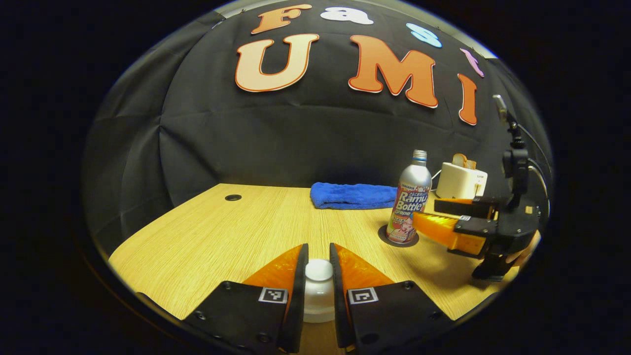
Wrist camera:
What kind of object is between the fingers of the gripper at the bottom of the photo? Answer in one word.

Bottle

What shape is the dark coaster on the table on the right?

Round

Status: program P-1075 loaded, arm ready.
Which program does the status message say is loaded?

P-1075

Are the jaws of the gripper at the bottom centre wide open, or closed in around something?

Closed in around something

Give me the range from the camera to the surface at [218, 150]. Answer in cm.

approximately 50.4 centimetres

